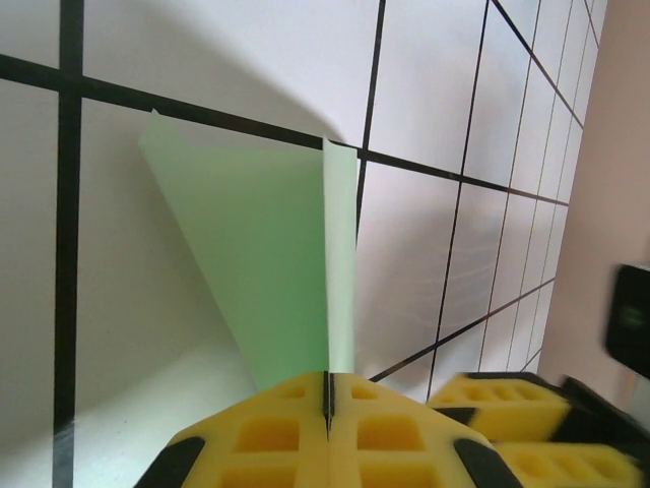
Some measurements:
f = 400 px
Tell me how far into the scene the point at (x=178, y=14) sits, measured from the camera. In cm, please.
Its depth is about 8.8 cm.
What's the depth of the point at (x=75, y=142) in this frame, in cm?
Close to 7.7 cm.
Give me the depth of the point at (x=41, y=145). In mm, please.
Looks like 73 mm.
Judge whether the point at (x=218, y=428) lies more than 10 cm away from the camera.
No
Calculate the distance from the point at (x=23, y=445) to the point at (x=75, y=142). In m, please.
Roughly 0.061 m in a straight line.
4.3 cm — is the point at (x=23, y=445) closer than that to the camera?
No
